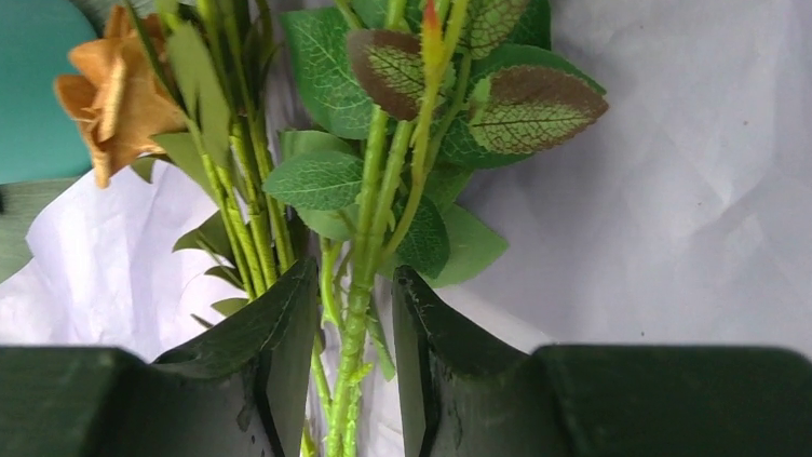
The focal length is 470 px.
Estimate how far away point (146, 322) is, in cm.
26.1
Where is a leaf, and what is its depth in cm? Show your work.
Pixel: (313, 182)
Edges: (266, 180), (361, 180)
Span in the image = 361 - 266 = 95 px
Real span ≈ 2.8 cm
Depth = focal length × real span / span in the image = 470 × 2.8 / 95 = 13.9 cm
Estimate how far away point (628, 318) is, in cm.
12.5
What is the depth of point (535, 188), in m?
0.133
